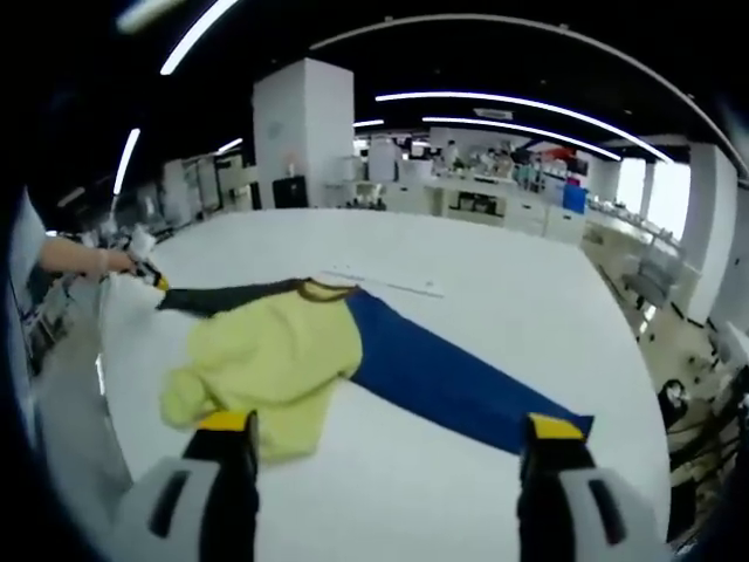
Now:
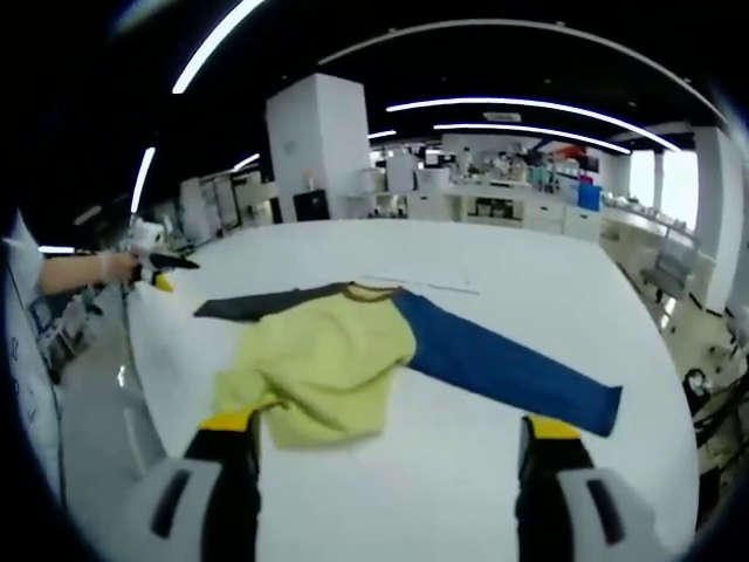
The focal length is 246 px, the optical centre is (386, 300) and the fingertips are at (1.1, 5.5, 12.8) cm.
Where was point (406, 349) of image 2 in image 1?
[351, 359]
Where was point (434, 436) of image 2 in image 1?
[369, 462]
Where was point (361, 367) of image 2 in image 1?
[300, 377]
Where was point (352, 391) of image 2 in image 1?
[287, 405]
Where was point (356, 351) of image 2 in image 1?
[299, 359]
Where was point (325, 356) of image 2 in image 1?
[267, 363]
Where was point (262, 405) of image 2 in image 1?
[203, 413]
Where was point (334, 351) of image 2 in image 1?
[276, 358]
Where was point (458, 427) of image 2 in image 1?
[396, 454]
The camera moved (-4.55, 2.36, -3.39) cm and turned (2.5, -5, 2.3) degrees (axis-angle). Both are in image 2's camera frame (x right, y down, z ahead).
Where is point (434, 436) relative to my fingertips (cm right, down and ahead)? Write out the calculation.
Match in image 1: (369, 462)
Lens distortion: too large to triangulate
Depth by eye ≈ 23.8 cm
Right of the camera ≈ 5.4 cm
Down from the camera ≈ 14.9 cm
Offset = (right, down, depth) - fingertips = (5.4, 14.9, 23.8) - (1.1, 5.5, 12.8) = (4.3, 9.4, 11.0) cm
Between the fingers? no
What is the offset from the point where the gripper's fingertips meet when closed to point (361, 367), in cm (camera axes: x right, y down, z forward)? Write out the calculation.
Match in image 1: (300, 377)
Lens distortion: too large to triangulate
Depth by eye ≈ 33.0 cm
Right of the camera ≈ -3.5 cm
Down from the camera ≈ 9.2 cm
Offset = (right, down, depth) - fingertips = (-3.5, 9.2, 33.0) - (1.1, 5.5, 12.8) = (-4.6, 3.7, 20.2) cm
Between the fingers? no
